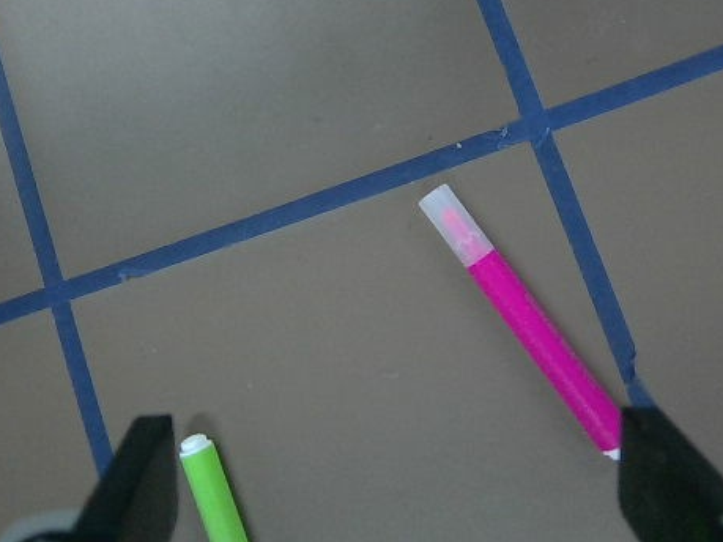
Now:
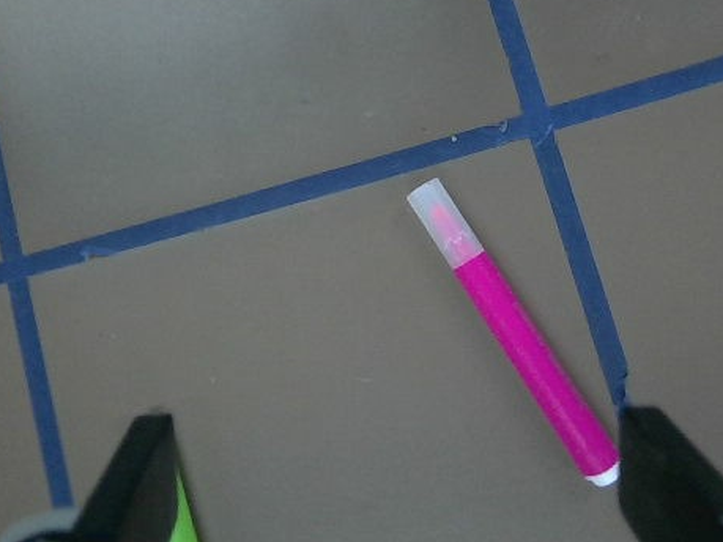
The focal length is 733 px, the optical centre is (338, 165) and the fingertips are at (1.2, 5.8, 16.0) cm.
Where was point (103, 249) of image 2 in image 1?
[138, 270]
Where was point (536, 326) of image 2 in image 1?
[547, 316]
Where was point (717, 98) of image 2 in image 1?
[703, 92]
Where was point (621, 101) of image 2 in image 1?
[612, 100]
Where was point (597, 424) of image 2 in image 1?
[610, 402]
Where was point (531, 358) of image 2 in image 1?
[545, 346]
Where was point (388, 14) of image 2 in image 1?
[389, 33]
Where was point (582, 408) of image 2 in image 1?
[595, 389]
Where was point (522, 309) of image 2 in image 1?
[533, 301]
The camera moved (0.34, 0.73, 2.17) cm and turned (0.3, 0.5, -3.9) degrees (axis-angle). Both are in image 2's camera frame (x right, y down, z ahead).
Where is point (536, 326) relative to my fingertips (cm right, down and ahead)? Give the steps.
Same point in image 1: (547, 316)
Lens distortion: small
Without the rotation = (547, 316) rotated by (-0.3, -0.5, 3.9) degrees = (529, 333)
Parallax in x = 529 - 536 = -7 px, too small to triangulate
Depth ≈ 29.5 cm
Right of the camera = (x - centre x) × depth / focal length = (536 - 338) × 29.5 / 733 = 8.0 cm
Down from the camera = (y - centre y) × depth / focal length = (326 - 165) × 29.5 / 733 = 6.5 cm
Offset = (right, down, depth) - fingertips = (8.0, 6.5, 29.5) - (1.2, 5.8, 16.0) = (6.8, 0.7, 13.5) cm
Between the fingers? no
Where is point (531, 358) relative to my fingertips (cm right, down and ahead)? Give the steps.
Same point in image 1: (545, 346)
Lens distortion: small
Without the rotation = (545, 346) rotated by (-0.3, -0.5, 3.9) degrees = (525, 363)
Parallax in x = 525 - 531 = -6 px, too small to triangulate
Depth ≈ 28.4 cm
Right of the camera = (x - centre x) × depth / focal length = (531 - 338) × 28.4 / 733 = 7.5 cm
Down from the camera = (y - centre y) × depth / focal length = (358 - 165) × 28.4 / 733 = 7.5 cm
Offset = (right, down, depth) - fingertips = (7.5, 7.5, 28.4) - (1.2, 5.8, 16.0) = (6.3, 1.7, 12.4) cm
Between the fingers? no
